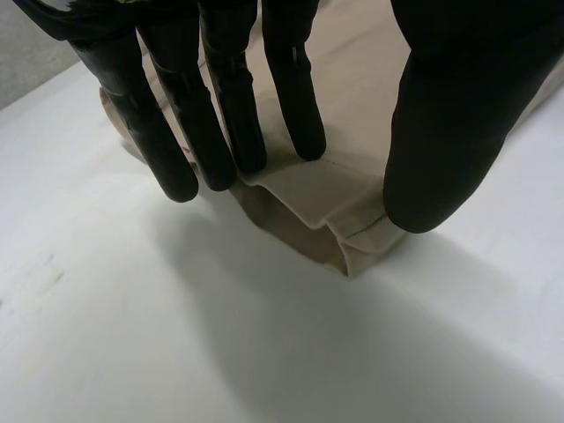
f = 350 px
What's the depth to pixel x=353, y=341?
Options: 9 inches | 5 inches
5 inches
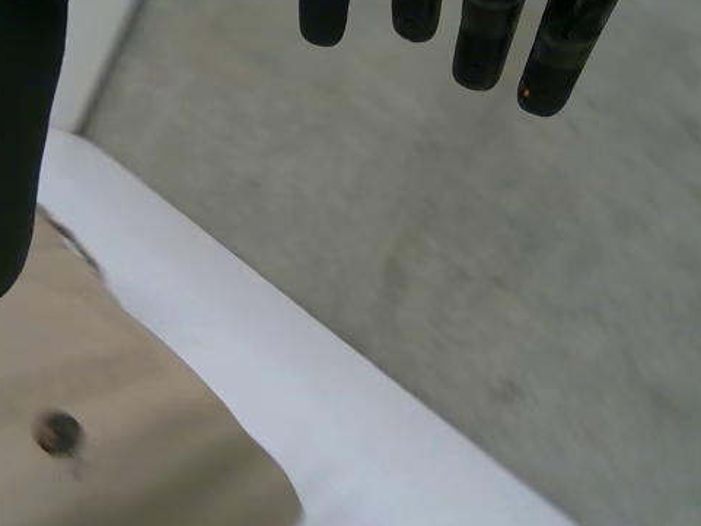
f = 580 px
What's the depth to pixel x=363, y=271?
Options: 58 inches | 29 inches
29 inches
